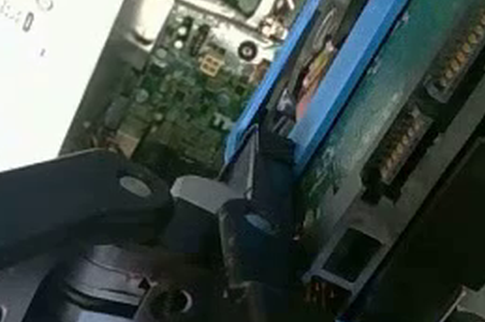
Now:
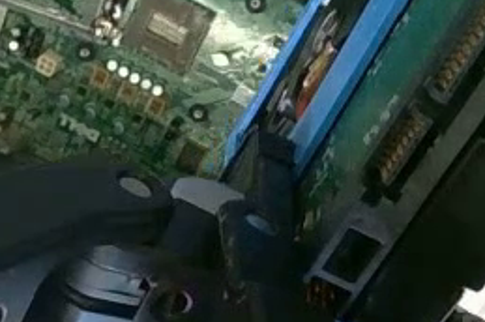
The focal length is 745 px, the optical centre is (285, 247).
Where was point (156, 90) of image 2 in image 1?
hidden
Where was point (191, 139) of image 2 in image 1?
hidden
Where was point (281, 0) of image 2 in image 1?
out of view
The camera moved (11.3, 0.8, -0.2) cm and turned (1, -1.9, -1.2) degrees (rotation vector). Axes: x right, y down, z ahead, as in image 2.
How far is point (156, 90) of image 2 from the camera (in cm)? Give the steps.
Match in image 1: hidden, so can't triangulate
Estimated depth ≈ 43.6 cm
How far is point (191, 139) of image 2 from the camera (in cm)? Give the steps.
Match in image 1: hidden, so can't triangulate
Estimated depth ≈ 45.8 cm
